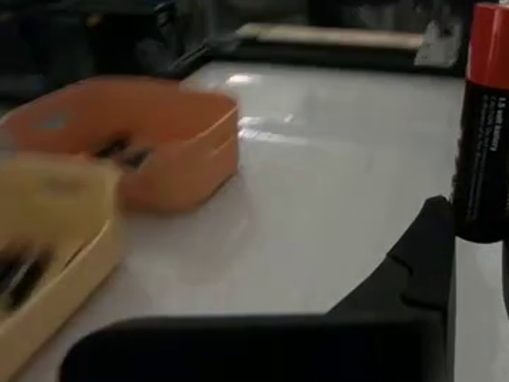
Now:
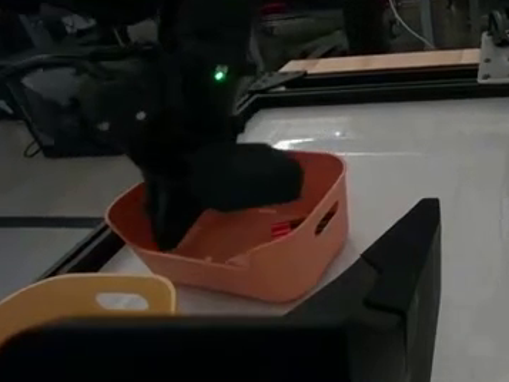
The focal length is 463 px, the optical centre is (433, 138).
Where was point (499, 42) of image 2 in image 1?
[442, 31]
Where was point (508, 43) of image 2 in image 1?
[449, 34]
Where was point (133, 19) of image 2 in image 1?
moved
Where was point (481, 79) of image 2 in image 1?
[418, 60]
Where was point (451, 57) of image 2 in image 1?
[398, 40]
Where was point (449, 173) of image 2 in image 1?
[376, 131]
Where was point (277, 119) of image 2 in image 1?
[224, 71]
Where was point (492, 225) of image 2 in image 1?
[404, 173]
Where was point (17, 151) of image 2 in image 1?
out of view
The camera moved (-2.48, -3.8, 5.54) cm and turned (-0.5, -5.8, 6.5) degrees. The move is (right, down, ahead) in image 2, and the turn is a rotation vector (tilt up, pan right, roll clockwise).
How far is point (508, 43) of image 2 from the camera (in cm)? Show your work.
Match in image 1: (449, 34)
Lens distortion: small
Without the rotation = (449, 34) rotated by (0.5, 5.8, -6.5) degrees = (484, 25)
Shift in x = 484 - 508 = -24 px
Pixels from centre = 484 - 433 = 51 px
Depth = (focal length · move right - pixels from centre · move ahead) / shift = (463 · (-2.48) - 51 · 5.54) / (-24) = (-1148.24 - 282.54) / (-24) = -1430.78 / (-24) = 59.6 cm
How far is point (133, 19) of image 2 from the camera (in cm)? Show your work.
Match in image 1: it moved, so can't triangulate
Depth ≈ 25.9 cm
